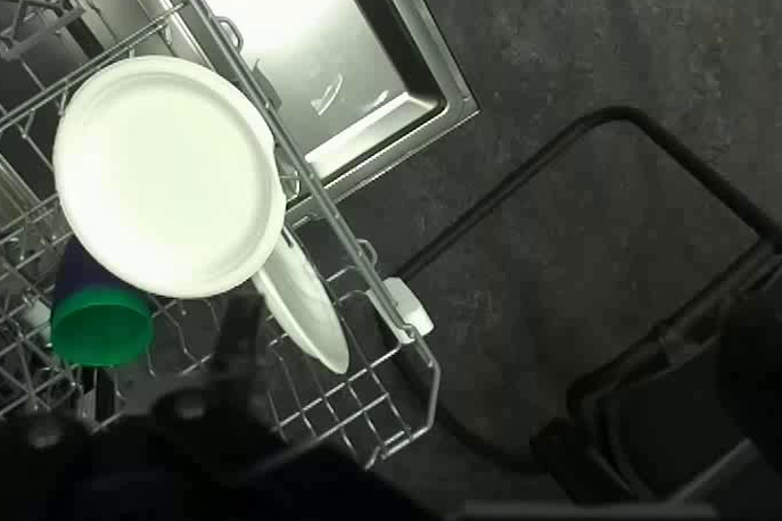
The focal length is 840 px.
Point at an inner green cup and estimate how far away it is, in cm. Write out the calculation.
Location: (105, 315)
Endpoints: (51, 325), (151, 325)
Span in the image = 151 - 51 = 100 px
True span ≈ 7.6 cm
Distance from the camera = focal length · true span / span in the image = 840 · 7.6 / 100 = 63.8 cm
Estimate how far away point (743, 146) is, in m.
1.544
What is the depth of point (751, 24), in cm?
145.4
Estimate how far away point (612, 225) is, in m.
1.542
